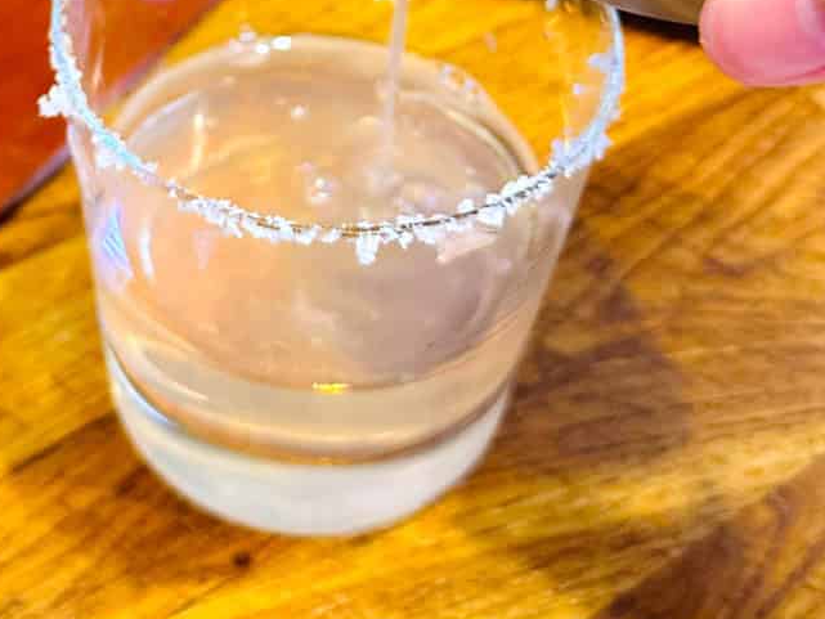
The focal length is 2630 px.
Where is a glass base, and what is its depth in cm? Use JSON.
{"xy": [296, 480], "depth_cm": 40.0}
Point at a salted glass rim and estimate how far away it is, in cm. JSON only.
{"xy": [263, 220], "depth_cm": 36.7}
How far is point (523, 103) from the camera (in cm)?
46.1
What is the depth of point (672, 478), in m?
0.415
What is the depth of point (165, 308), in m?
0.406
